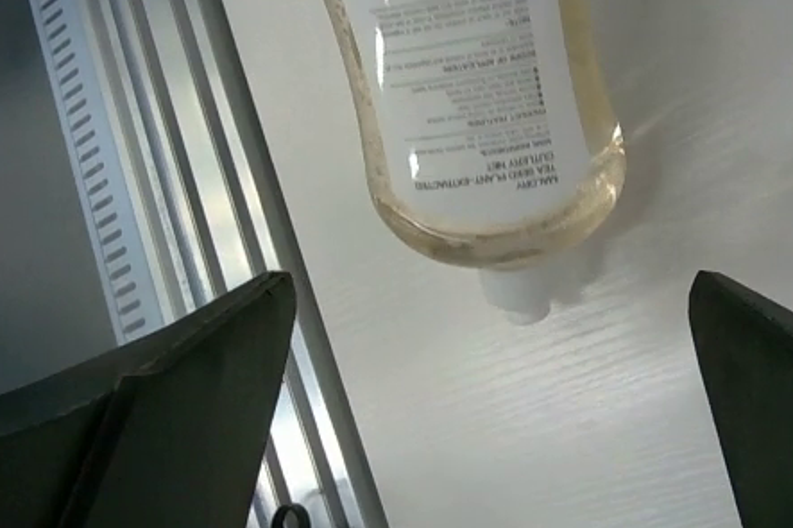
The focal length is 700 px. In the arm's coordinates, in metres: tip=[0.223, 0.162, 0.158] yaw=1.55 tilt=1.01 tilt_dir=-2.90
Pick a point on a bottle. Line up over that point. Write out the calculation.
Bottle: at (487, 127)
Spot straight below the gripper: (634, 274)
Gap right in the image ≈ -0.019 m
Gap up in the image ≈ 0.044 m
Image right, in the arm's axes = (cos(yaw), sin(yaw)) = (cos(1.55), sin(1.55)) = (0.021, 1.000)
Image up, in the arm's axes = (-sin(yaw), cos(yaw)) = (-1.000, 0.021)
Move = gap right × image right + gap up × image up = -0.019 × (0.021, 1.000) + 0.044 × (-1.000, 0.021) = (-0.044, -0.018) m
Goal = tip + move = (0.223, 0.162) + (-0.044, -0.018) = (0.179, 0.144) m
Distance to move = √((-0.044)² + (-0.018)²) = 0.048 m
Lined up to begin with (within 0.02 m)? 0.048 ≥ 0.02, so no
